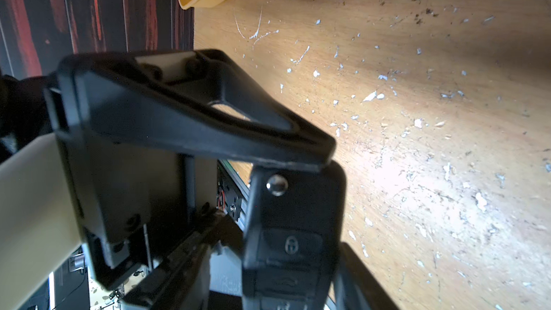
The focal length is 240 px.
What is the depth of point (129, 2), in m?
0.594
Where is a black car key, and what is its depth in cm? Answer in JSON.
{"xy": [294, 215], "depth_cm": 7.7}
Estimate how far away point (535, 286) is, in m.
0.141
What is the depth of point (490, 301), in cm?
15.9
